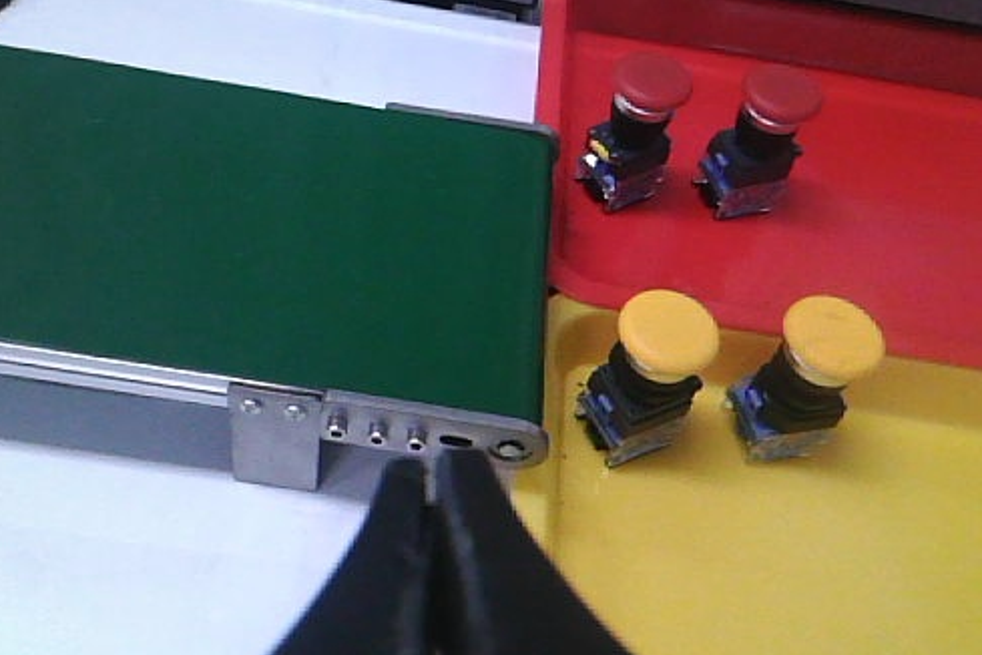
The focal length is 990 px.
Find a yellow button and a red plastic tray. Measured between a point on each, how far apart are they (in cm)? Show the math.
Yellow button: pixel (669, 336), depth ≈ 36.1 cm
Red plastic tray: pixel (928, 209), depth ≈ 52.8 cm
Difference in the image plane ≈ 18.5 cm
Depth difference = 52.8 − 36.1 = 16.7 cm
Total distance = √(difference in the image plane² + depth difference²) = √(18.5² + 16.7²) = 24.9 cm
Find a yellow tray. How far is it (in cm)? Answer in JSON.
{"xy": [862, 601], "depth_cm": 38.3}
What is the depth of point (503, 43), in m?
0.588
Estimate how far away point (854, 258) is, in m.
0.498
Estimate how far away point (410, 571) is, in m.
0.086
